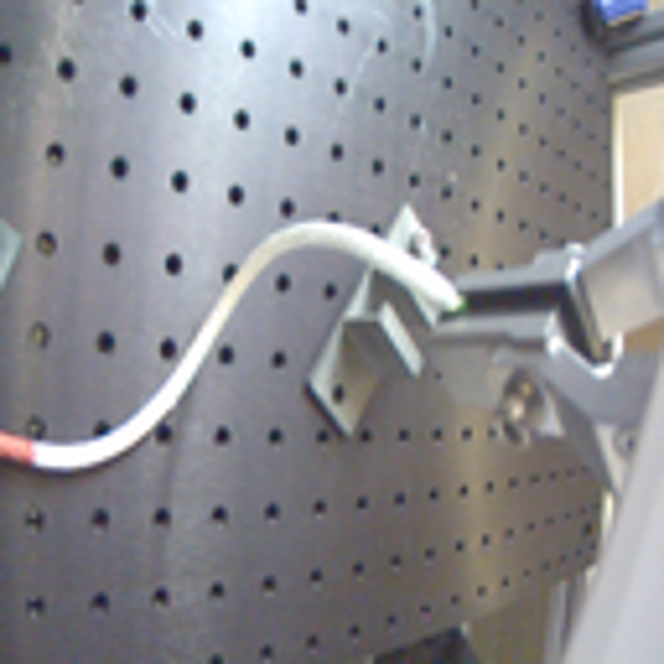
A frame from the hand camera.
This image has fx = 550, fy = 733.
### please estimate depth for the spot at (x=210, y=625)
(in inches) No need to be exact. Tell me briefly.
Around 8 in.

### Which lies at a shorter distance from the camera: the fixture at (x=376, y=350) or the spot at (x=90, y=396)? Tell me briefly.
Going with the spot at (x=90, y=396).

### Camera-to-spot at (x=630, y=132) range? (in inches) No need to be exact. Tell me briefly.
Around 32 in.

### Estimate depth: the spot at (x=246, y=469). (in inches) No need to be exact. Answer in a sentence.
It's 9 in away.

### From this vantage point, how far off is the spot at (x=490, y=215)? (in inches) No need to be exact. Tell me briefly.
Approximately 12 in.

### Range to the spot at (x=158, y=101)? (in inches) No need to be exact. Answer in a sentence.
It's 8 in away.

